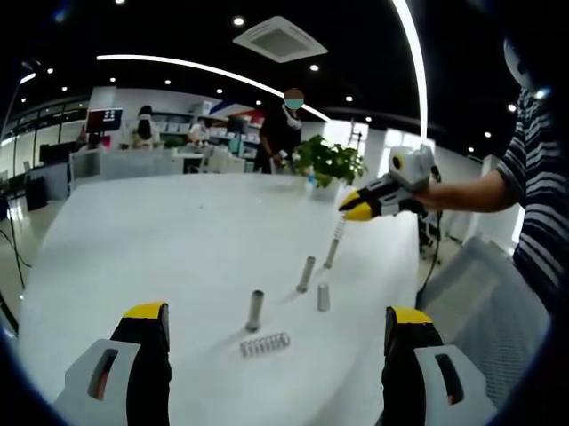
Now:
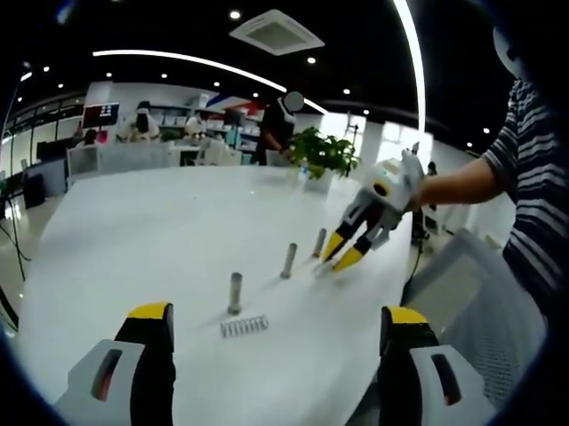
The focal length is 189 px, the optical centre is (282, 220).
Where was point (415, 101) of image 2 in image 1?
[417, 107]
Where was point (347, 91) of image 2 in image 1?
[349, 99]
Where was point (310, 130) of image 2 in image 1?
[316, 138]
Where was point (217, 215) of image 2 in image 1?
[226, 225]
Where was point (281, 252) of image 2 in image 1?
[295, 265]
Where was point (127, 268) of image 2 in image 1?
[134, 281]
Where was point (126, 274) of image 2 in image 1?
[133, 288]
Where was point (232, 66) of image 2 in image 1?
[235, 73]
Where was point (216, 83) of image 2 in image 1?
[219, 90]
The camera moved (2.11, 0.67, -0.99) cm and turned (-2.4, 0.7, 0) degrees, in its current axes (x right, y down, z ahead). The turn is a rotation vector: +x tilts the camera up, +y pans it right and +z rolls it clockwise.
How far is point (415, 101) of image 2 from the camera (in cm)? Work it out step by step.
Same point in image 1: (417, 107)
Lens distortion: too large to triangulate
Depth ≈ 276.5 cm
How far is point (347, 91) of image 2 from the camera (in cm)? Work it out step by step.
Same point in image 1: (349, 99)
Lens distortion: too large to triangulate
Depth ≈ 366.6 cm
